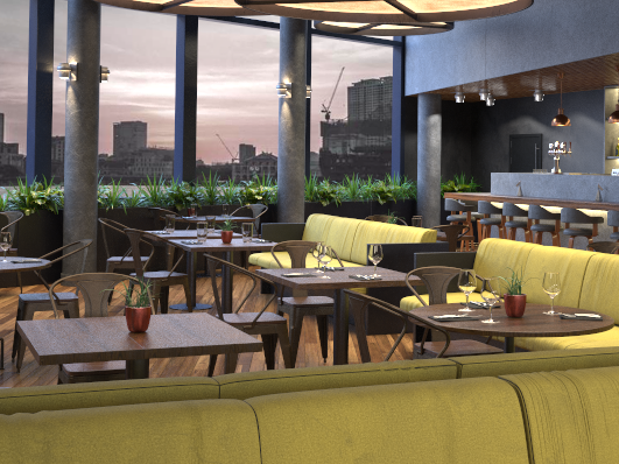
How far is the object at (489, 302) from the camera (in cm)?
491.7
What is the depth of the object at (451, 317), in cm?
499.8
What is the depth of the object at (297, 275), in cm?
680.3
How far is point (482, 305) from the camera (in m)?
5.43
